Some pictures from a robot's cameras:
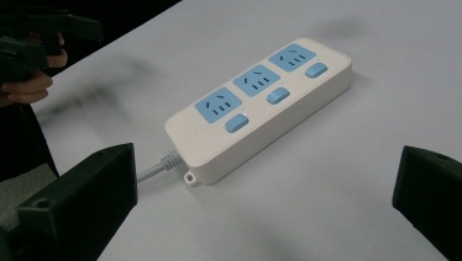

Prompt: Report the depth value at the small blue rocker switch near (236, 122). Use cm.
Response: 21.4 cm, roughly.

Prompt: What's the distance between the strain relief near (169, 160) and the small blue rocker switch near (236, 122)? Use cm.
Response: 6.5 cm

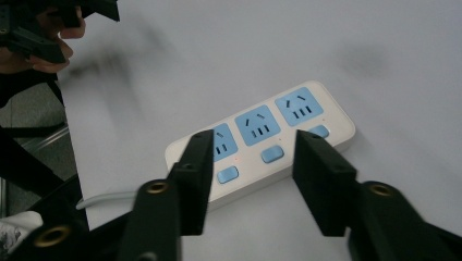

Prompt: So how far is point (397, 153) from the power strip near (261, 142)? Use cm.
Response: Straight line: 12.1 cm.

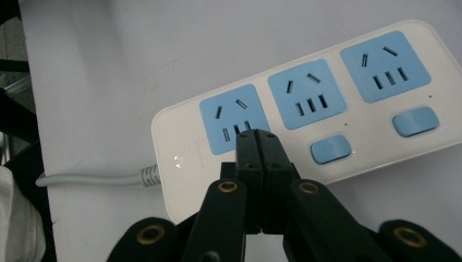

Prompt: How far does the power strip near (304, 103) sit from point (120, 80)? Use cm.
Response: My estimate is 15.7 cm.

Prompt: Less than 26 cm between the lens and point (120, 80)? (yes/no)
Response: yes

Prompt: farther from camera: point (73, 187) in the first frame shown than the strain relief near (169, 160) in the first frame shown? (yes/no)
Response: no

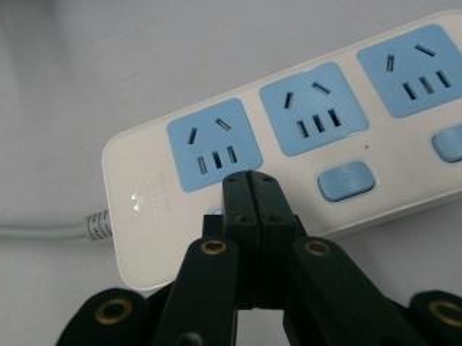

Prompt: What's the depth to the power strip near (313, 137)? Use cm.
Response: 12.2 cm or so.

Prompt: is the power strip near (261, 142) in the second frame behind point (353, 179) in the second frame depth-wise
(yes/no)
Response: yes

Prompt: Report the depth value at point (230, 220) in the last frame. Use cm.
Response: The depth is 7.6 cm.

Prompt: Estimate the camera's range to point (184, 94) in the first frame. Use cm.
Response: The camera is 32.7 cm from point (184, 94) in the first frame.

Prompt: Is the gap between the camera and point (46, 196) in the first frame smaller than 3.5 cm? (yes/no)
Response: no

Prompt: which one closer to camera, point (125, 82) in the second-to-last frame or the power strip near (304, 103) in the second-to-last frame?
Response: Should be the power strip near (304, 103) in the second-to-last frame.

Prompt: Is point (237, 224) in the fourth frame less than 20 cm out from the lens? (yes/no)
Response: yes

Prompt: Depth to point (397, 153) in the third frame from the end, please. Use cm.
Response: 20.9 cm or so.

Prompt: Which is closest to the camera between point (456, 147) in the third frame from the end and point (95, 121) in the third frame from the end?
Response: Looks like point (456, 147) in the third frame from the end.

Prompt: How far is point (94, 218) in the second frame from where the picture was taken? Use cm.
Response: Depth: 24.6 cm.

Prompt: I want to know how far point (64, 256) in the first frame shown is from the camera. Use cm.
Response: That's 6.1 cm.

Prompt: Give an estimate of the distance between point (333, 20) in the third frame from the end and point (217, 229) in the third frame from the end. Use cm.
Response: Roughly 29.1 cm.

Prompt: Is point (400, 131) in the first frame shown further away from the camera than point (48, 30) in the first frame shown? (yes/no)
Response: no

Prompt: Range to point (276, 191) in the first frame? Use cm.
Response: Estimated at 19.8 cm.

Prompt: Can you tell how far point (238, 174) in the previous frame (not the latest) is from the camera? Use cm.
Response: 7.4 cm.

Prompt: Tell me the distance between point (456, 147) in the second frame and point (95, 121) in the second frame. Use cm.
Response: Best guess: 39.2 cm.

